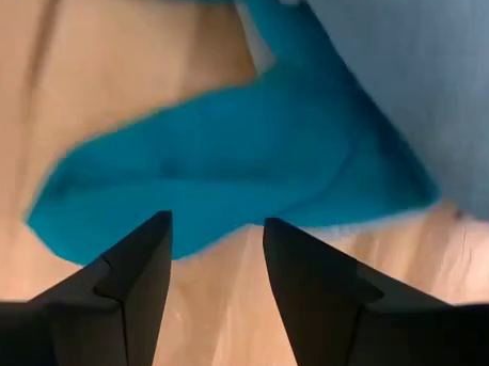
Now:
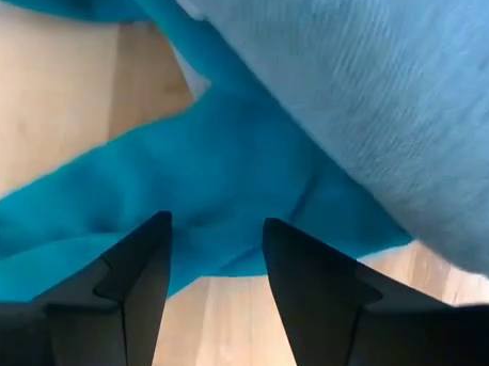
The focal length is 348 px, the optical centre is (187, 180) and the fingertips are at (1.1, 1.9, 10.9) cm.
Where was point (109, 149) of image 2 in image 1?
[180, 110]
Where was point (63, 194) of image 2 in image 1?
[138, 142]
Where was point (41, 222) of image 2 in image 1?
[117, 164]
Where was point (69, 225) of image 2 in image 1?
[141, 169]
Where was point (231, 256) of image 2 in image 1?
[274, 209]
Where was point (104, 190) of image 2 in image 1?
[170, 144]
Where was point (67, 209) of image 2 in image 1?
[140, 155]
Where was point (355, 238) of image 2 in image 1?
[381, 200]
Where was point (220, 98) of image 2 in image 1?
[286, 75]
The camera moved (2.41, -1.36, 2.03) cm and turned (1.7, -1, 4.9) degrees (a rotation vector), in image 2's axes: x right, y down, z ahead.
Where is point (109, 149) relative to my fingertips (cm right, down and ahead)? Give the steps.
In image 1: (180, 110)
Lens distortion: small
Corrected for the turn = (180, 110) rotated by (-1.7, 1, -4.9) degrees = (181, 121)
Parallax in x = 181 − 109 = 72 px
Pixels from centre = 181 − 187 = -6 px
Depth = (focal length × move right − pixels from centre × move ahead) ÷ parallax = (348 × 2.41 − (-6) × 2.03) ÷ 72 = (838.68 − (-12.18)) ÷ 72 = 850.86 ÷ 72 = 11.8 cm
Right of the camera = (x − centre x) × depth ÷ focal length = (109 − 187) × 11.8 ÷ 348 = -2.6 cm
Down from the camera = (y − centre y) × depth ÷ focal length = (149 − 180) × 11.8 ÷ 348 = -1.1 cm
From the fingertips = (right, down, depth) − fingertips = (-2.6, -1.1, 11.8) − (1.1, 1.9, 10.9) = (-3.7, -3.0, 0.9) cm
Would closing now pinch that exact spot? no
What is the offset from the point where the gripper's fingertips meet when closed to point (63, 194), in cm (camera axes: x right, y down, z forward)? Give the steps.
In image 1: (138, 142)
Lens distortion: small
Corrected for the turn = (138, 142) rotated by (-1.7, 1, -4.9) degrees = (142, 157)
Parallax in x = 142 − 63 = 79 px
Pixels from centre = 142 − 187 = -45 px
Depth = (focal length × move right − pixels from centre × move ahead) ÷ parallax = (348 × 2.41 − (-45) × 2.03) ÷ 79 = (838.68 − (-91.35)) ÷ 79 = 930.03 ÷ 79 = 11.8 cm
Right of the camera = (x − centre x) × depth ÷ focal length = (63 − 187) × 11.8 ÷ 348 = -4.2 cm
Down from the camera = (y − centre y) × depth ÷ focal length = (194 − 180) × 11.8 ÷ 348 = 0.5 cm
From the fingertips = (right, down, depth) − fingertips = (-4.2, 0.5, 11.8) − (1.1, 1.9, 10.9) = (-5.3, -1.4, 0.9) cm
Would closing now pinch that exact spot? no
